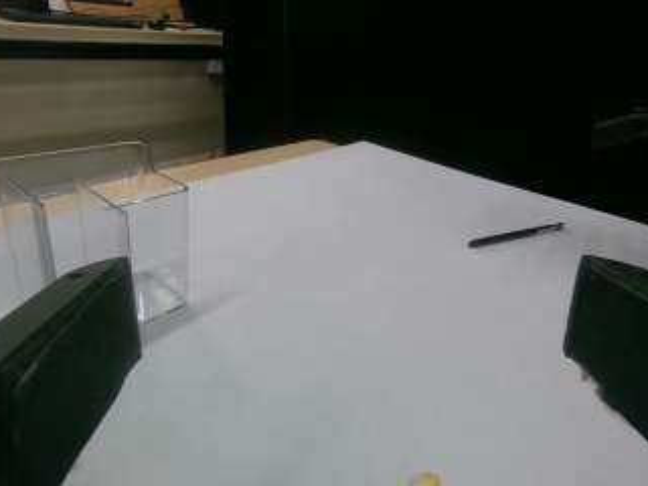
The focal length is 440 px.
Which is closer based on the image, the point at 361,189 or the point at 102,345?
the point at 102,345

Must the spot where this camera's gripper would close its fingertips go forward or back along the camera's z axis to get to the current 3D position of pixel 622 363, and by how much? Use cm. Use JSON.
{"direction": "back", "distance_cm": 4.2}

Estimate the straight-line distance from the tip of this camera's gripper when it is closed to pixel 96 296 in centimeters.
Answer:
6.1

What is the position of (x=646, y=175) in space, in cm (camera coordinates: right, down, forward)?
(75.2, -15.8, 104.3)

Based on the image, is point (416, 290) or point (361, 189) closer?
point (416, 290)

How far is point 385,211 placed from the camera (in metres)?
0.501

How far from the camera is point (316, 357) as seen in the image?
0.274 meters

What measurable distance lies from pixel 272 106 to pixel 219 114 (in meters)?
0.558

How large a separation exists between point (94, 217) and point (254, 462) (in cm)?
14.6

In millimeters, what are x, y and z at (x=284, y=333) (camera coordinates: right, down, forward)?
(-26, 60, 290)

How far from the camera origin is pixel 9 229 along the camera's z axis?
0.192 metres

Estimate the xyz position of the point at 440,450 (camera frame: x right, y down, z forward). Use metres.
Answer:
(0.059, 0.106, 0.226)

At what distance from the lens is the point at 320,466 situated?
0.208 m

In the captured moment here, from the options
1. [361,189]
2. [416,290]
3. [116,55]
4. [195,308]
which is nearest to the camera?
[195,308]

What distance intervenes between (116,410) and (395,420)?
0.480 ft

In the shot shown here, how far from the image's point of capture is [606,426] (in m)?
0.257

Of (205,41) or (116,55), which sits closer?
(116,55)

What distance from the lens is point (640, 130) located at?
41.8cm

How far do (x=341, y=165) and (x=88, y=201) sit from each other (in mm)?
450

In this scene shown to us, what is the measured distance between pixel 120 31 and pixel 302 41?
0.622m

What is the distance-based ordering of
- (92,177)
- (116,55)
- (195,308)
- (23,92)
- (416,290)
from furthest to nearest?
(23,92) → (116,55) → (416,290) → (195,308) → (92,177)

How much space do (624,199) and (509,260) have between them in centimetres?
85.8

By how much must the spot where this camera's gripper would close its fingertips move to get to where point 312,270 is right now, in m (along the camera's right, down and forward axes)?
(-0.016, 0.016, 0.253)

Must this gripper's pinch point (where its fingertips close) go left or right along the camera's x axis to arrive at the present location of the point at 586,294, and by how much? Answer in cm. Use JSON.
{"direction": "right", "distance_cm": 4.0}

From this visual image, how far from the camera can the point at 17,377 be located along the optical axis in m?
0.053

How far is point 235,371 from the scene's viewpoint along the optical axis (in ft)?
0.832

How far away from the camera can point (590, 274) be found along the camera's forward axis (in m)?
0.079
